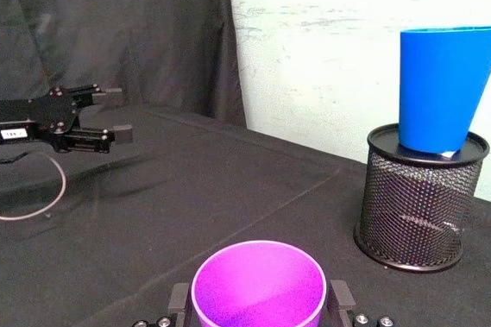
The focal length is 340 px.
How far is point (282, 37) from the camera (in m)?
0.854
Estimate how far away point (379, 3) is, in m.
0.641
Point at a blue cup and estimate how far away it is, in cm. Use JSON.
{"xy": [447, 64], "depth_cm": 21.6}
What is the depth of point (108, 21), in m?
0.782
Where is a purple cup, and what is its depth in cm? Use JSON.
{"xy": [259, 291], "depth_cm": 17.2}
